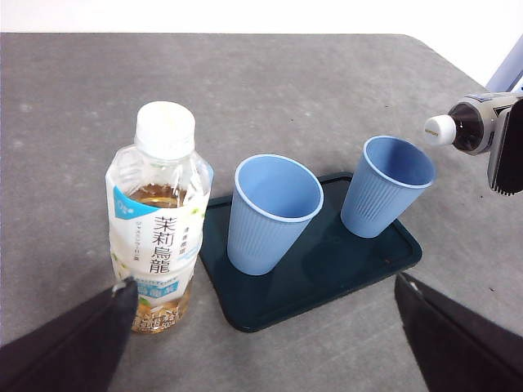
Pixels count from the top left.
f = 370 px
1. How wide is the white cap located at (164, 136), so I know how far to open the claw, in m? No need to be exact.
The white cap located at (164, 136): about 0.03 m.
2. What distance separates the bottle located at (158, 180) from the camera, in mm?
Approximately 211 mm.
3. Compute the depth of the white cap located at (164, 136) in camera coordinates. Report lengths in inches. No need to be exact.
Roughly 8 in.
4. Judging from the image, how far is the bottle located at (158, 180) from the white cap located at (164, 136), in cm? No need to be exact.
That's roughly 3 cm.
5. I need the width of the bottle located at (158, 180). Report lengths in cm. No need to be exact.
Roughly 6 cm.
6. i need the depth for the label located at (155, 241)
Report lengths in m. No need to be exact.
Roughly 0.23 m.
